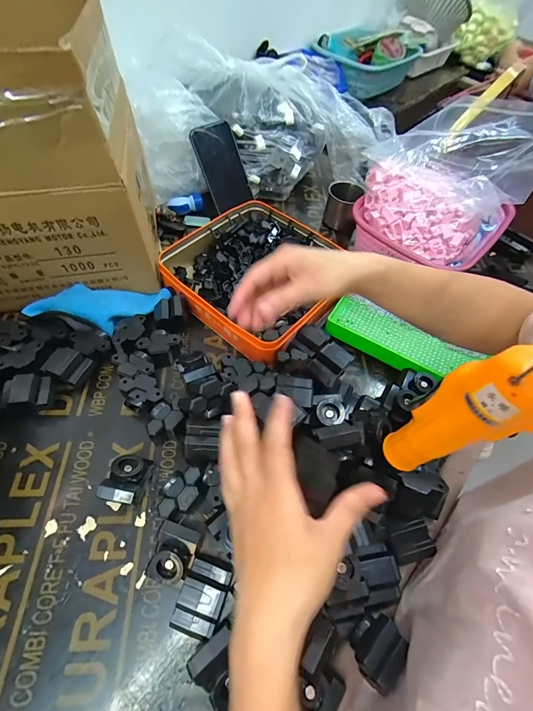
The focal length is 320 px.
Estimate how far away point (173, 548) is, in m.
0.297
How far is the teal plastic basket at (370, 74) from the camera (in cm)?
93.4
